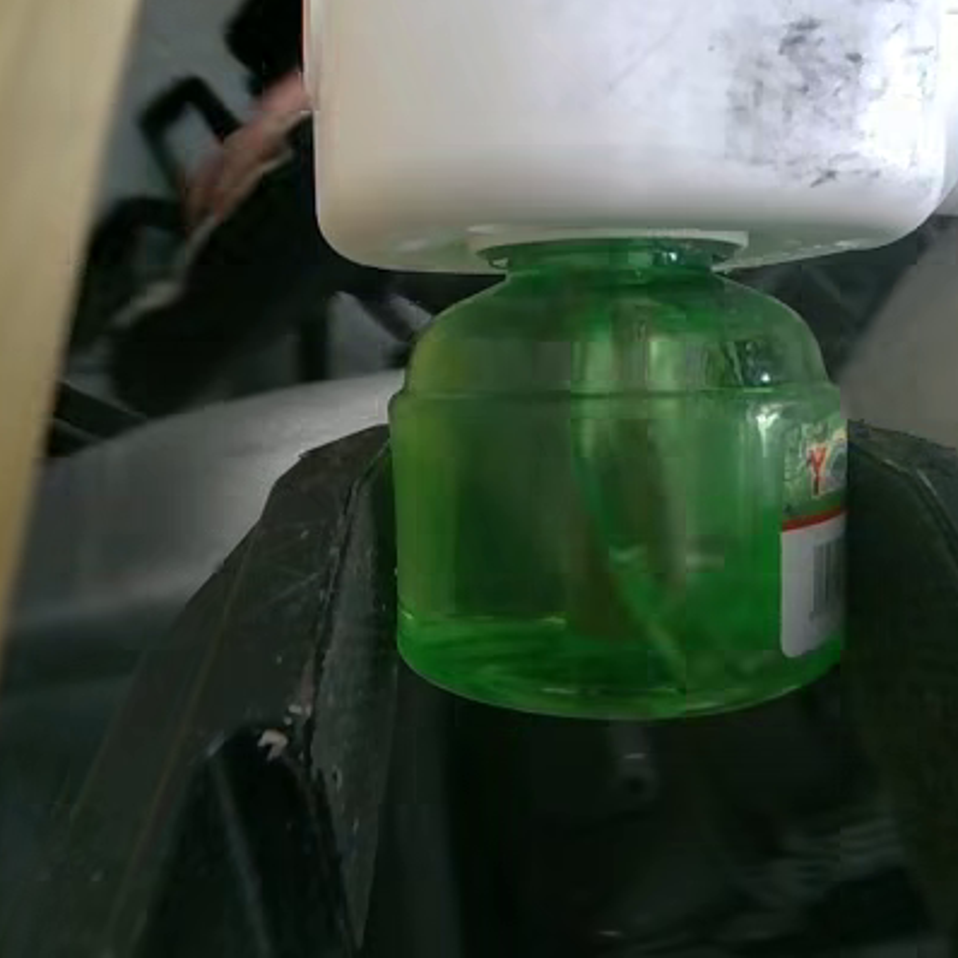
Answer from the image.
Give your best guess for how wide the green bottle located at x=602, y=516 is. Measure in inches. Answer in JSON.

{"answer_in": 1.5}

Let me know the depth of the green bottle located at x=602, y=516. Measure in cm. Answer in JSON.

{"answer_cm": 7.5}

